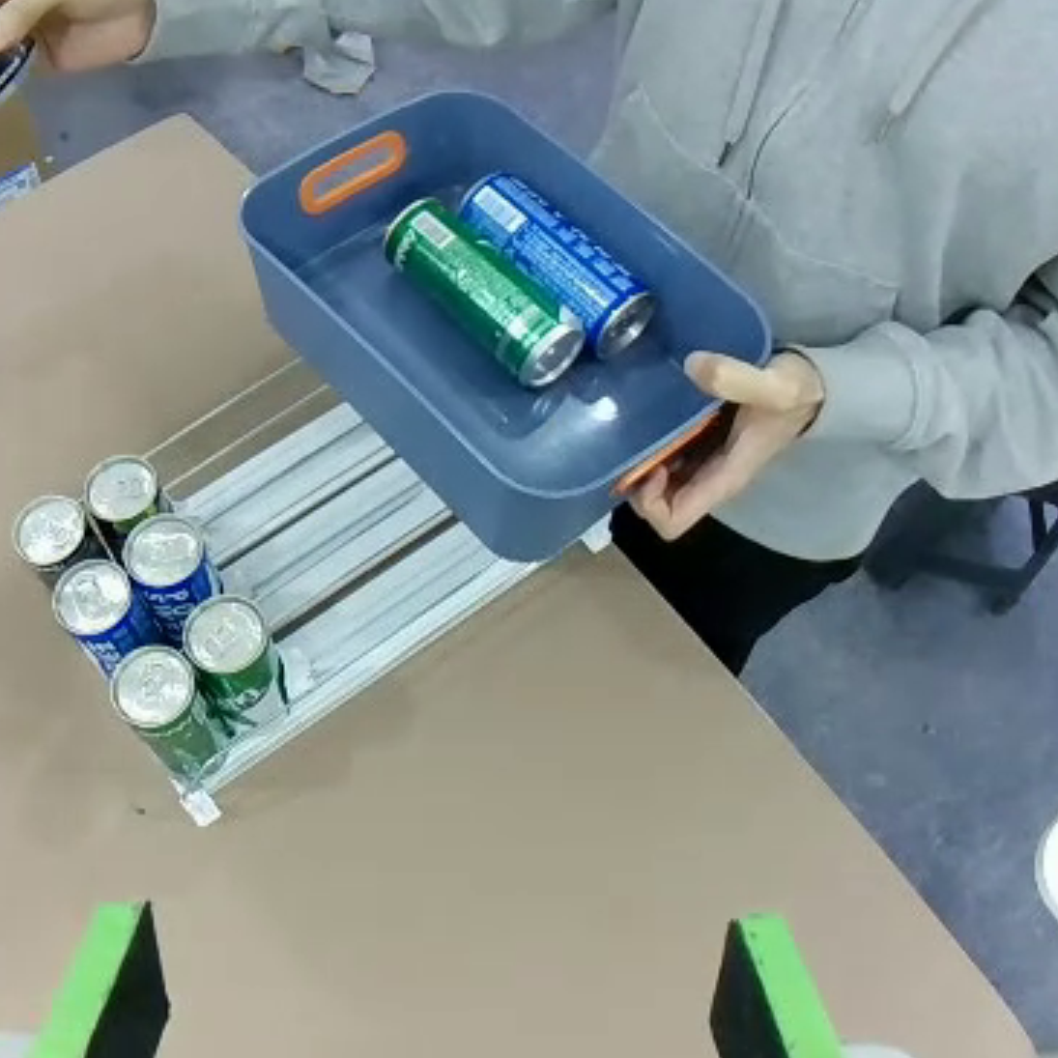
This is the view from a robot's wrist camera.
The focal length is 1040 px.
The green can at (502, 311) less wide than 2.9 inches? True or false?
True.
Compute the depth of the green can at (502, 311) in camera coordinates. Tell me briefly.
Roughly 23.0 inches.
